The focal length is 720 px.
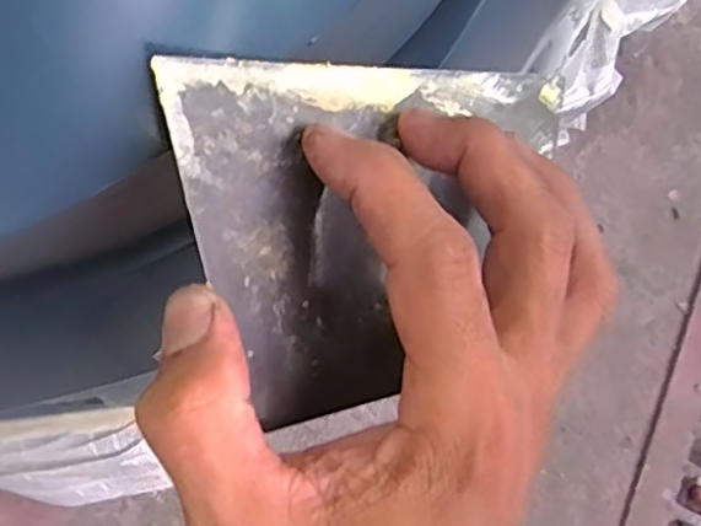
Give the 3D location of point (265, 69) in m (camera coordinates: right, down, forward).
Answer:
(-0.022, -0.050, 0.184)

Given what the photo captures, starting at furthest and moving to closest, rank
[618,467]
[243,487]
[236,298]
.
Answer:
[618,467] > [236,298] > [243,487]

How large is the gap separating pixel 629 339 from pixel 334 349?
762 millimetres

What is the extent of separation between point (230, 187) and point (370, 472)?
3.11 inches

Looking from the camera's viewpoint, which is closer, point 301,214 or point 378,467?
point 378,467

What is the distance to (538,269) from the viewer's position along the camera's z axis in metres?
0.182

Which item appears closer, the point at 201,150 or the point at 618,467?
the point at 201,150

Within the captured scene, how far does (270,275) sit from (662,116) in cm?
87.1

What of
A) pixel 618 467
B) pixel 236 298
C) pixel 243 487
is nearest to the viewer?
pixel 243 487

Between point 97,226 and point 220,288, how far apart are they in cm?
11.2

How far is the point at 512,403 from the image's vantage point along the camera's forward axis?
0.175 m

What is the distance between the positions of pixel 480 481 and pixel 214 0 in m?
0.175

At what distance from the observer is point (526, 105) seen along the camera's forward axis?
0.241 m

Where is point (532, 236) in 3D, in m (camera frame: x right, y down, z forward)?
(0.046, -0.007, 0.182)

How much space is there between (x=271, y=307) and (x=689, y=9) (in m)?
0.951

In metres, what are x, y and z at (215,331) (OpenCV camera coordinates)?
(-0.033, 0.016, 0.173)

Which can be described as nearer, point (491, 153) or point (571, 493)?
point (491, 153)

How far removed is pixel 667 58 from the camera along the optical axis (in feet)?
3.074

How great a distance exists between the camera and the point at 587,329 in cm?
20.7

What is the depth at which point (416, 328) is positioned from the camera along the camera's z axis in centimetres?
16.9

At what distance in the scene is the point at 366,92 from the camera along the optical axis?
20.4cm

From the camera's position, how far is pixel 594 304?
0.205 m

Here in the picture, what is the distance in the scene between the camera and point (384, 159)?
0.177 m
